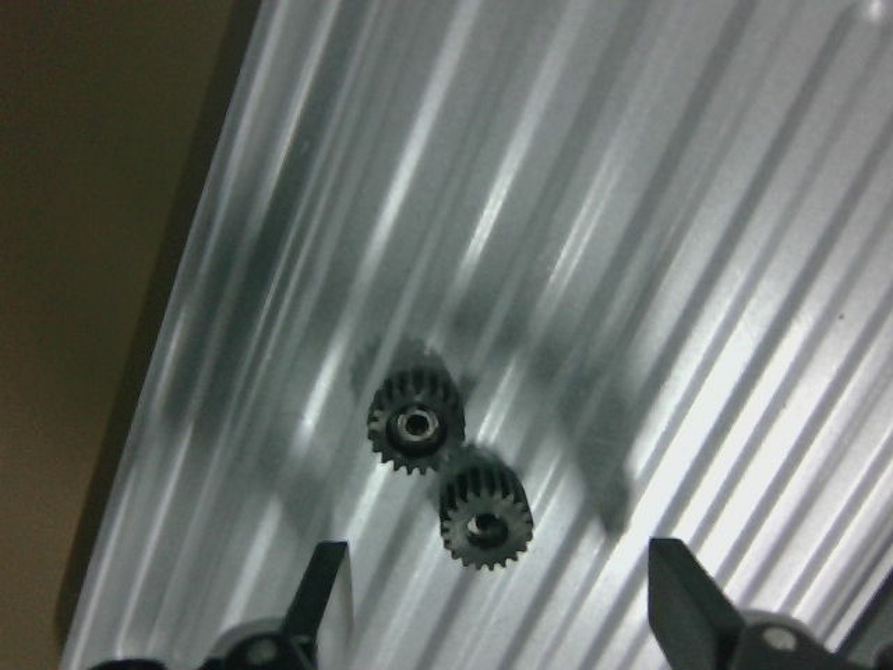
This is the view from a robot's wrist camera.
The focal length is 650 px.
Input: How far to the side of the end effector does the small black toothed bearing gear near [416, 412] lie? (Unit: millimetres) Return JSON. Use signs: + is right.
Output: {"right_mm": -19}
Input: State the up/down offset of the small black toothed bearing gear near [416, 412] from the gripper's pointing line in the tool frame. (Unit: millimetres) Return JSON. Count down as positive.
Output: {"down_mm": -42}
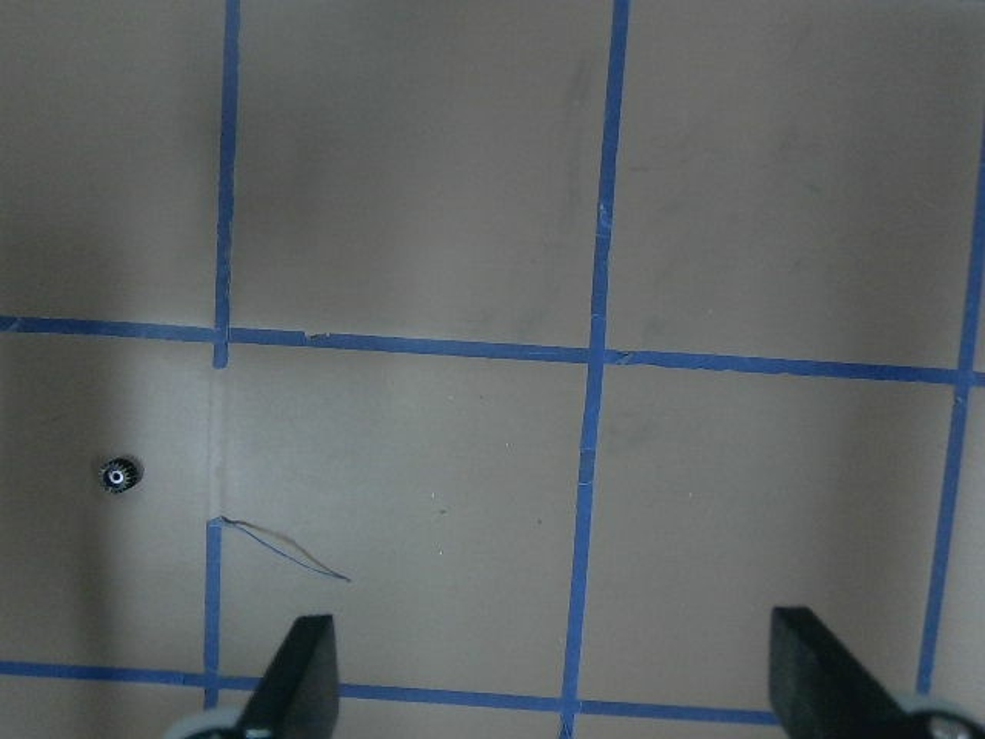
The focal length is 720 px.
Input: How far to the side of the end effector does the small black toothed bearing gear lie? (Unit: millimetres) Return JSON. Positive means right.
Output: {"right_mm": -259}
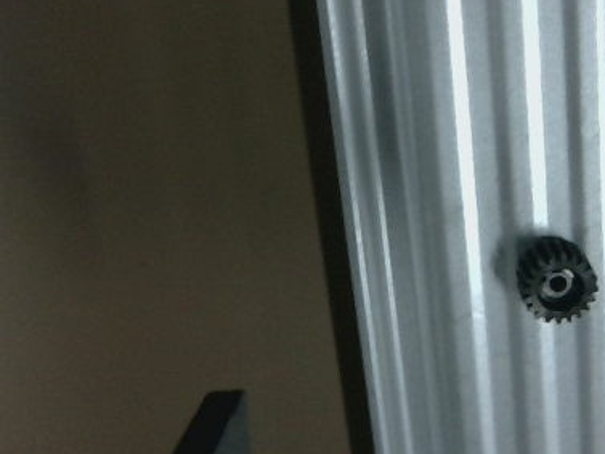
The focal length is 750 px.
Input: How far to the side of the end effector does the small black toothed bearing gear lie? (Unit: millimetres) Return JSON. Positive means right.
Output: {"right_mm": 28}
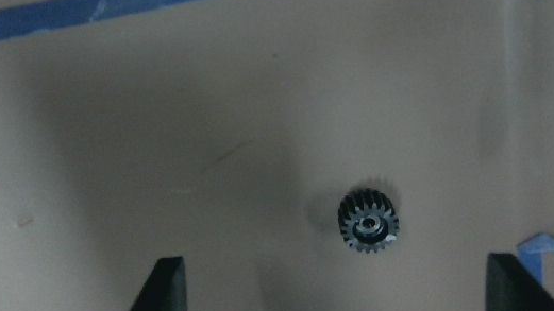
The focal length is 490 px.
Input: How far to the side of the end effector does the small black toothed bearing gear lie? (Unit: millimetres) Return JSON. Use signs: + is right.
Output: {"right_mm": 16}
